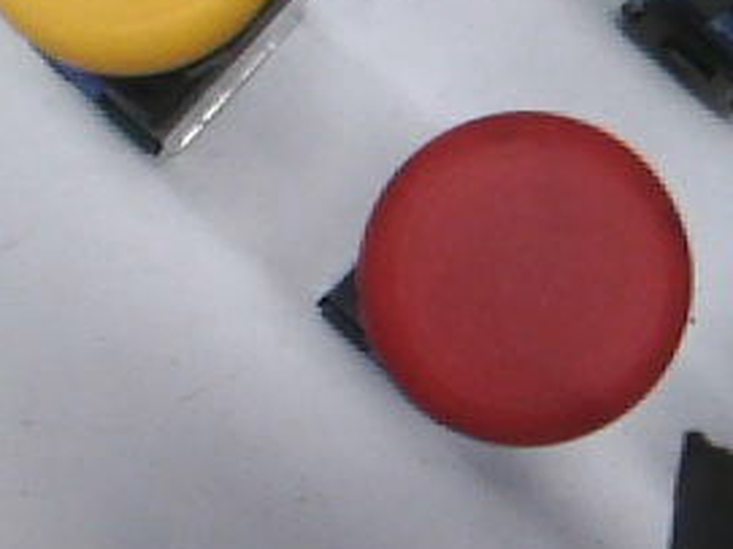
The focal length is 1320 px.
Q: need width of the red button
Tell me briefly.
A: It measures about 3.8 cm.
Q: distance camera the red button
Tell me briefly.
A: That's 15.1 cm.
